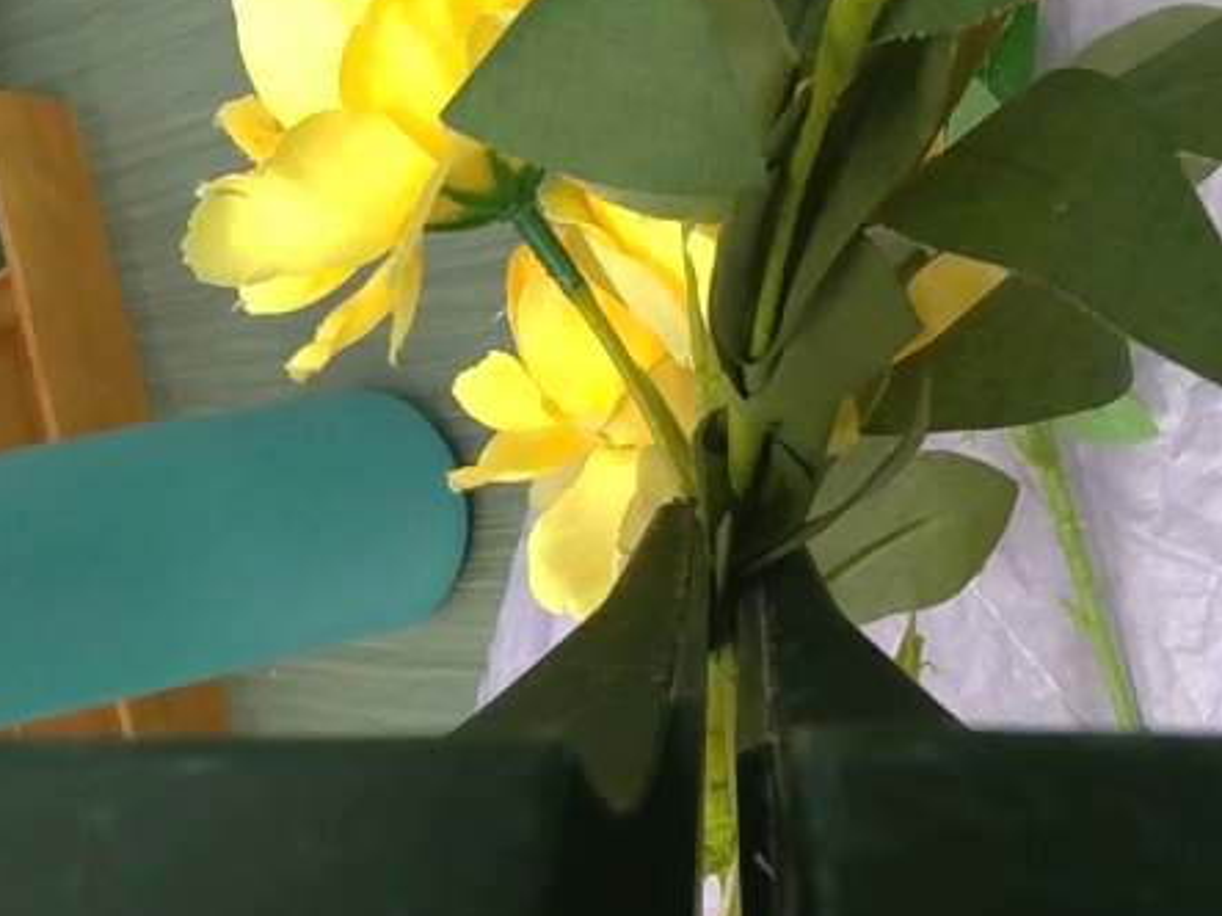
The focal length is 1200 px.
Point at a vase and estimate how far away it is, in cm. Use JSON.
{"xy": [59, 578], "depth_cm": 33.8}
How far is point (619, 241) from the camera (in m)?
0.139
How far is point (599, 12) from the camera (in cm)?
9.8
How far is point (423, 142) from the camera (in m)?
0.124
